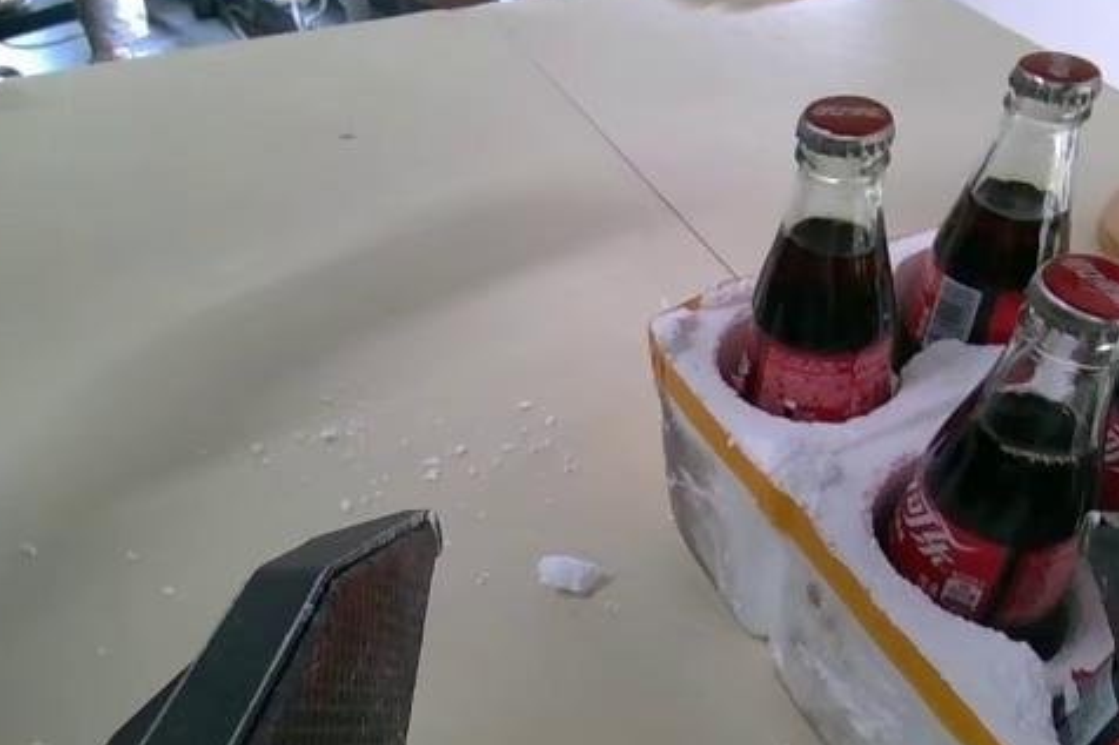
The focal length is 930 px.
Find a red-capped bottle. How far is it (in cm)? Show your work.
Pixel: (819, 344)
Edges: (811, 419), (820, 100)
Size in the image = √((820 − 811)² + (419 − 100)²) = 319 px
Actual size ≈ 10.1 cm
Depth = focal length × actual size ÷ size in the image = 930 × 10.1 ÷ 319 = 29.4 cm
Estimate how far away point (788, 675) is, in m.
0.328
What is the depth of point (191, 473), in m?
0.431
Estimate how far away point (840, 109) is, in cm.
28.0
